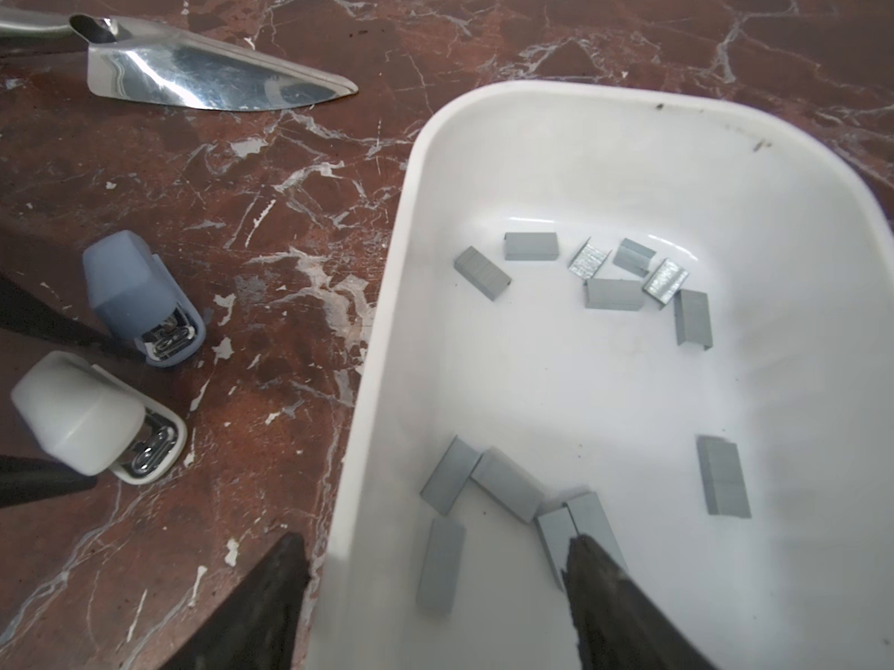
the staples left or right of hand = right
Hand cam up/down from the gripper axis for the tray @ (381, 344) = up
lateral move to align with the tray (centimeters; use signs: + is right) = -1.3
end effector to the staples axial (centimeters) = 5.0
the tray distance along gripper axis (centimeters) = 3.4
